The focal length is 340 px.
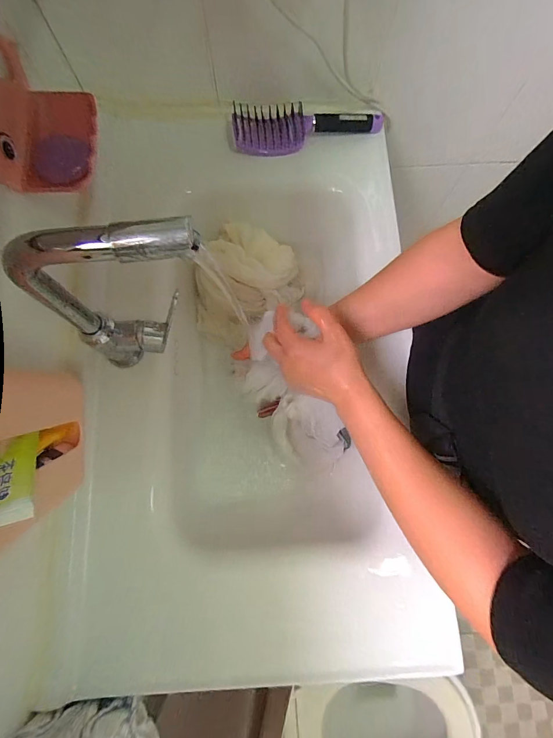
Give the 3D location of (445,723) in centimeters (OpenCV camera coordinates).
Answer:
(40.2, 84.2, 80.2)

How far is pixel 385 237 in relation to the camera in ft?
1.91

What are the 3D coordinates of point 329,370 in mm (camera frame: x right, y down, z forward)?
(56, 2, 362)

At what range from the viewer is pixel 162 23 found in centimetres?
45.1

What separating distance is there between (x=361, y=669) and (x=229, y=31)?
2.709 ft

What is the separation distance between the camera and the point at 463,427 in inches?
14.27

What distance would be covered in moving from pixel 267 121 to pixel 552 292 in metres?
0.49

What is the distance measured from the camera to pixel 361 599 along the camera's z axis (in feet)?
1.41

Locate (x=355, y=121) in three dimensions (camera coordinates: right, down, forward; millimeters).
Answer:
(126, -397, 541)

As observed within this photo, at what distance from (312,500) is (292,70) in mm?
638

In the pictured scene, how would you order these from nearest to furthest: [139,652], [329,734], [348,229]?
[139,652] → [348,229] → [329,734]

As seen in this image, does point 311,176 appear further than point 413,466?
Yes

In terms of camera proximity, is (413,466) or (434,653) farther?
(434,653)

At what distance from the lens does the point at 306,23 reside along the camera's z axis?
1.417 ft

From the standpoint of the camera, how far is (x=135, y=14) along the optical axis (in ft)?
1.45

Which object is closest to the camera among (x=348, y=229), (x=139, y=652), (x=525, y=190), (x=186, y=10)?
(x=525, y=190)

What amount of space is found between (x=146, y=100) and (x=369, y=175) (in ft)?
1.24

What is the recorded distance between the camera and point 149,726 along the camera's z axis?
41.6cm

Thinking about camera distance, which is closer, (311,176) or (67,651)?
(67,651)

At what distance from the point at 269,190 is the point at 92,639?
25.33 inches

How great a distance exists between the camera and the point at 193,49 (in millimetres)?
478

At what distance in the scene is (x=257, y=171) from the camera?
537mm

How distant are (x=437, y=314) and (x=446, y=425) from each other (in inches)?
4.96
